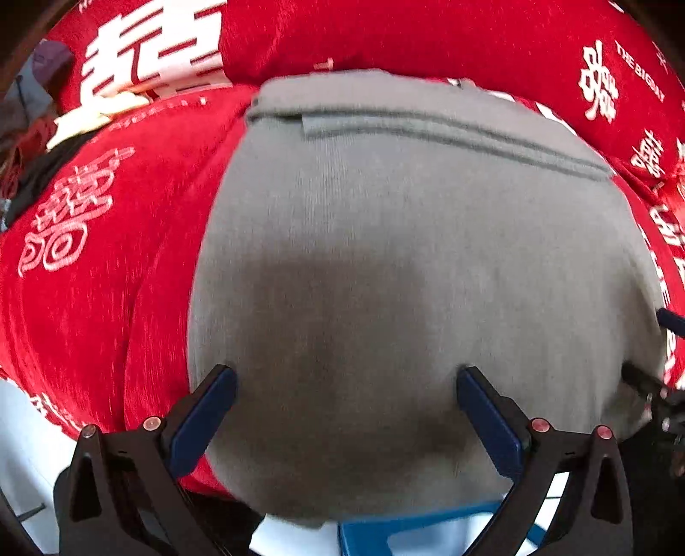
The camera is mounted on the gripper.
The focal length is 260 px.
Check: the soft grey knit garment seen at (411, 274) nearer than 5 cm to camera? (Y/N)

N

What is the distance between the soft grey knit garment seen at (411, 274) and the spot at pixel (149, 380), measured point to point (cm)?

14.0 cm

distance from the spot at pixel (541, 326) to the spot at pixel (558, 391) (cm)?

3.6 cm

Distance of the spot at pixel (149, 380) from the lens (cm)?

10.3 cm

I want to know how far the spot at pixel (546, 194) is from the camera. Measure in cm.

13.9 cm

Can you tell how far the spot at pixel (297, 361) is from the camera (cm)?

10.1 cm

